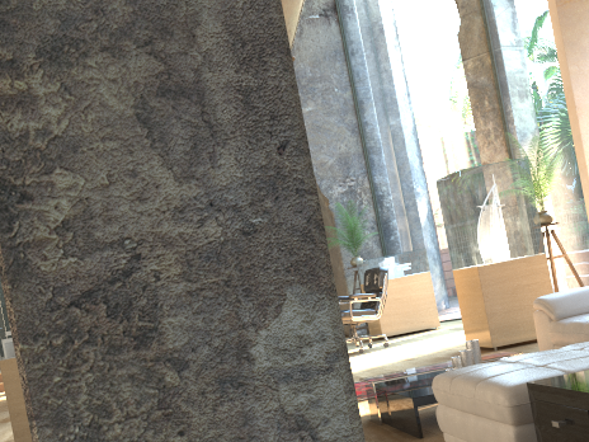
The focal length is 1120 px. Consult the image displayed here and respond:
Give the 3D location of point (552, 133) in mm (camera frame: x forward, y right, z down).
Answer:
(28288, 6263, -2073)

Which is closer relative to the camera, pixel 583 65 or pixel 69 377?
pixel 69 377

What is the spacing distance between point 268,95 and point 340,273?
1459cm

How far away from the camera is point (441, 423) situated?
192 inches

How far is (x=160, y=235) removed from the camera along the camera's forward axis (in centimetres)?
151

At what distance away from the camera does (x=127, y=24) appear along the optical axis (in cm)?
153

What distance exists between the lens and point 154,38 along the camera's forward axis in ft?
5.02

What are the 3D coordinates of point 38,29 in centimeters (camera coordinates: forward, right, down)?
(151, -35, -26)

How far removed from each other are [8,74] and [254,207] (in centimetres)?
38

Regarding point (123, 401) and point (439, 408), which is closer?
point (123, 401)

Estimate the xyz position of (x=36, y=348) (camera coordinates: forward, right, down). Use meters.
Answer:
(1.47, -0.35, 0.17)

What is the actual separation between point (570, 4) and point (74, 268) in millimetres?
8958

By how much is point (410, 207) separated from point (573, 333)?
22.6 metres

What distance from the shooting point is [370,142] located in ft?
90.3

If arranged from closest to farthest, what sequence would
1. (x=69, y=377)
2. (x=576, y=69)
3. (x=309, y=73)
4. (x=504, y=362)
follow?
1. (x=69, y=377)
2. (x=504, y=362)
3. (x=576, y=69)
4. (x=309, y=73)

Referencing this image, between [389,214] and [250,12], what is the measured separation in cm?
2616

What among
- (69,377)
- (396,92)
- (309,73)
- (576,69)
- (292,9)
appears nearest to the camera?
(69,377)

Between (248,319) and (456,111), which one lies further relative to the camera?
(456,111)

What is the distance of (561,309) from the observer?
21.6ft

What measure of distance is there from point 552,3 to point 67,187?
8938mm

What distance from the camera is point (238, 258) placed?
1.52 m

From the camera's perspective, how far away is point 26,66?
1.50m

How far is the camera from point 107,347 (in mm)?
1486
